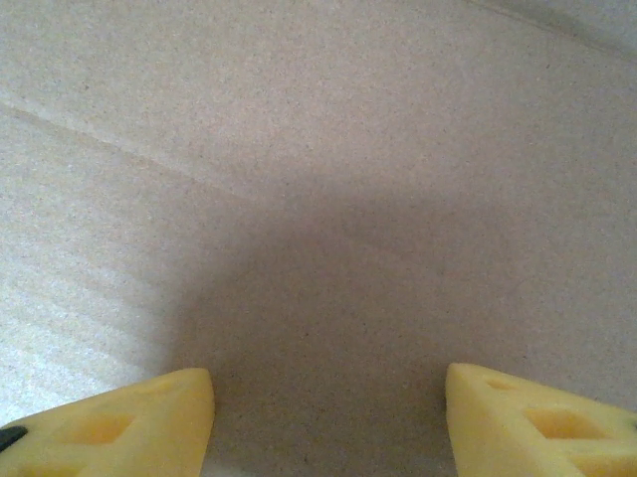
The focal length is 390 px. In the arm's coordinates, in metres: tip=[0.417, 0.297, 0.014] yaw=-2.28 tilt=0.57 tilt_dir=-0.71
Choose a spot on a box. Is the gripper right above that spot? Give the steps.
Box: at (318, 169)
Where the gripper would land: (326, 384)
Gap right in the image: about -0.001 m
Gap up in the image: about 0.053 m
Image right, in the arm's axes = (cos(yaw), sin(yaw)) = (cos(-2.28), sin(-2.28)) = (-0.651, -0.759)
Image up, in the arm's axes = (-sin(yaw), cos(yaw)) = (0.759, -0.651)
Move = gap right * image right + gap up * image up = -0.001 * (-0.651, -0.759) + 0.053 * (0.759, -0.651) = (0.041, -0.034) m
Goal = tip + move = (0.417, 0.297) + (0.041, -0.034) = (0.458, 0.263) m
Length of the move = sqrt(0.041^2 + (-0.034)^2) = 0.053 m
Lined up (within 0.02 m)? 0.053 >= 0.02, so no
